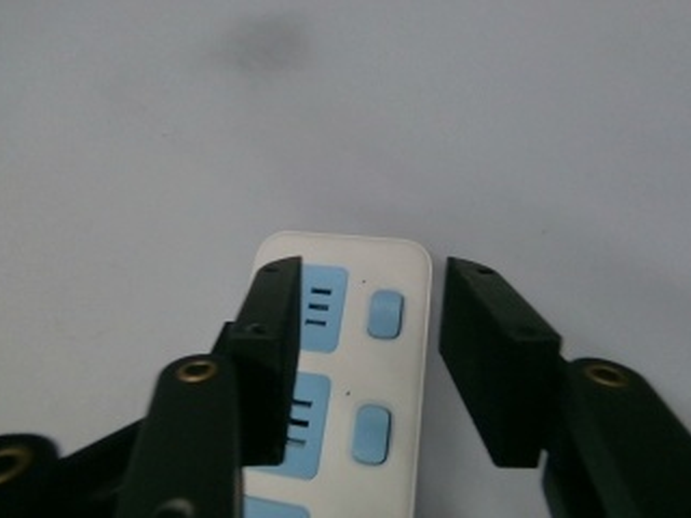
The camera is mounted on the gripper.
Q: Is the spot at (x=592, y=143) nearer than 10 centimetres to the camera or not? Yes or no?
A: no
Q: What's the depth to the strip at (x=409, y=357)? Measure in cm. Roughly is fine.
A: around 16 centimetres
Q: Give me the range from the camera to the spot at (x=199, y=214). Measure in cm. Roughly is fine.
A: around 24 centimetres
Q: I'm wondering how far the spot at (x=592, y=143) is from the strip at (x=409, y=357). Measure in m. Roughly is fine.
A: around 0.14 metres
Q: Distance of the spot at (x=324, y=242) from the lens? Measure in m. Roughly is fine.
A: around 0.19 metres
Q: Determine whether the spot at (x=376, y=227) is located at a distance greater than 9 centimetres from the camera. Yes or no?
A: yes
